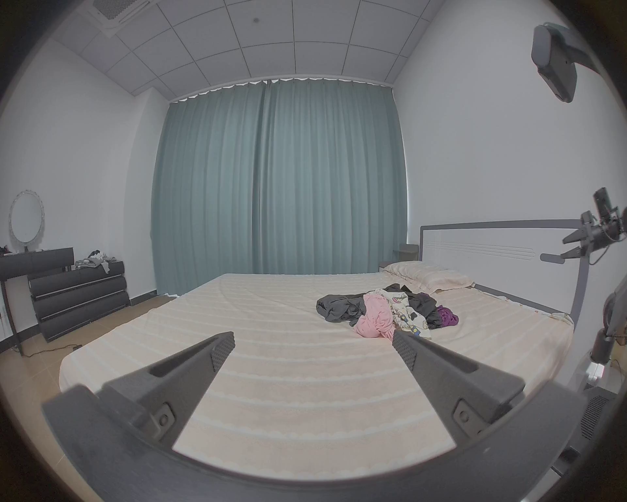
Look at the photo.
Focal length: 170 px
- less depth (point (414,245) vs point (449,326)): point (449,326)
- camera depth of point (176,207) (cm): 176
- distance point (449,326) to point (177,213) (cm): 267
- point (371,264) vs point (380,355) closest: point (380,355)
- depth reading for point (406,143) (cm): 168
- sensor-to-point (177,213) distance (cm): 177
